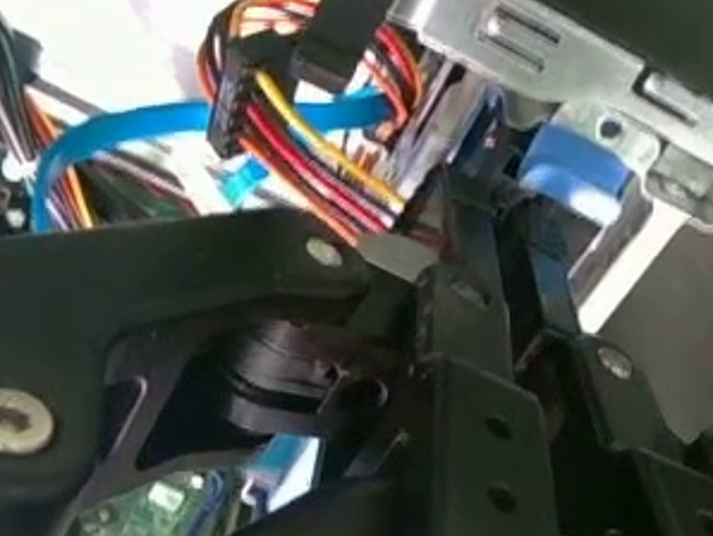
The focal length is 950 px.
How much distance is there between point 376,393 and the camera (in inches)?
4.56

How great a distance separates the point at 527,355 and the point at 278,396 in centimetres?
4.1

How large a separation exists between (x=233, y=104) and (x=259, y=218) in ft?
0.174

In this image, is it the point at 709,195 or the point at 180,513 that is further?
the point at 180,513

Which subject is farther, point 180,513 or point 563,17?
point 180,513

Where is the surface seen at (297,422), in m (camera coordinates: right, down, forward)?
(-0.007, 0.018, 0.113)

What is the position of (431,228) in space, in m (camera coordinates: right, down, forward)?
(0.012, -0.006, 0.145)

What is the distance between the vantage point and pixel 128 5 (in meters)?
0.312

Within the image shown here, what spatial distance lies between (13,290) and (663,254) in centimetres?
24.9

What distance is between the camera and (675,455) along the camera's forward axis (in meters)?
0.115

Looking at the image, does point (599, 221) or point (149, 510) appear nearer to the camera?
point (599, 221)

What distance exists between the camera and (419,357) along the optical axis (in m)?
0.107

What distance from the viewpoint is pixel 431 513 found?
79mm

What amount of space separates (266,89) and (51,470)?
3.94 inches

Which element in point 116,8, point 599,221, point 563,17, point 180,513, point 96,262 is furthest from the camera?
point 180,513

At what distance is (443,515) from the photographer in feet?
0.257

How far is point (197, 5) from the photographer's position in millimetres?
309

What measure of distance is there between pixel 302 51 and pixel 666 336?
0.174 meters

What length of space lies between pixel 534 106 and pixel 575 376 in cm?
4.6

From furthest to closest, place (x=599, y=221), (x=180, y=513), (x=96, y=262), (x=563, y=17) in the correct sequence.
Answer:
(x=180, y=513)
(x=599, y=221)
(x=563, y=17)
(x=96, y=262)

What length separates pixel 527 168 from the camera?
0.147m

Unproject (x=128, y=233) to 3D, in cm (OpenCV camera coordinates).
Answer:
(-2.4, -0.4, 10.1)

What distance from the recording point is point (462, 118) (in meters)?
0.161
